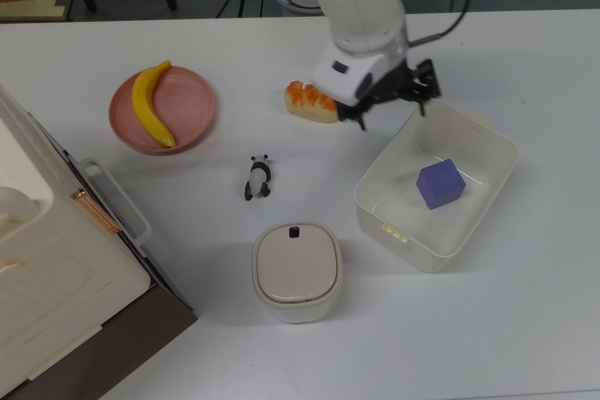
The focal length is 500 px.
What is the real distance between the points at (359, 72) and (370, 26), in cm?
5.7
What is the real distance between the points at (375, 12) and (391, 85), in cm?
13.8
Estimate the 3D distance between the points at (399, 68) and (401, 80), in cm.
2.6
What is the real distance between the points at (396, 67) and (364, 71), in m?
0.066
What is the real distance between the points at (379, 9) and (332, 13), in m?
0.049
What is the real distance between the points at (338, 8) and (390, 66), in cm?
11.3
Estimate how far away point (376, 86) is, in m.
0.629
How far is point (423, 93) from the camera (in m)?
0.715
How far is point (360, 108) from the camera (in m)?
0.709
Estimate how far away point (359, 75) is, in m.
0.566
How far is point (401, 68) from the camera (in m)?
0.624
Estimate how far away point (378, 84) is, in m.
0.626
